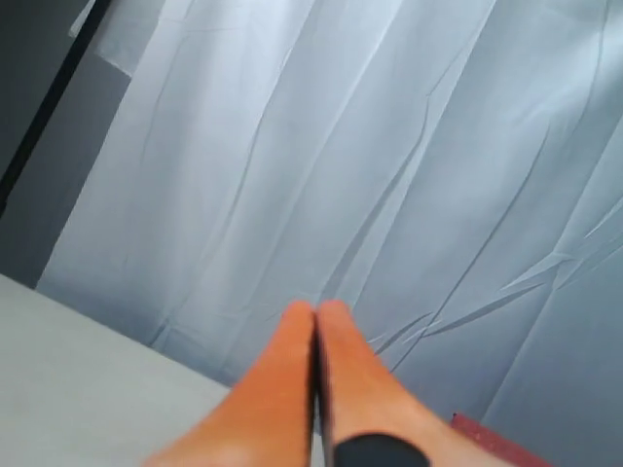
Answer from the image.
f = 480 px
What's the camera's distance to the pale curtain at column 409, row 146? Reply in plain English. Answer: About 719 mm.
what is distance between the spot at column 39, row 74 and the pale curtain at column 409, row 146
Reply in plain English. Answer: My estimate is 562 mm.
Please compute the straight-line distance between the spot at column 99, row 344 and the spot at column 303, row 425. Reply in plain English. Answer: Looks like 662 mm.
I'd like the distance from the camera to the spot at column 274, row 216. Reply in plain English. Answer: I'd say 726 mm.
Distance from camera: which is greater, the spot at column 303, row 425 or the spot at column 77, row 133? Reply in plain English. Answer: The spot at column 77, row 133 is the farther one.
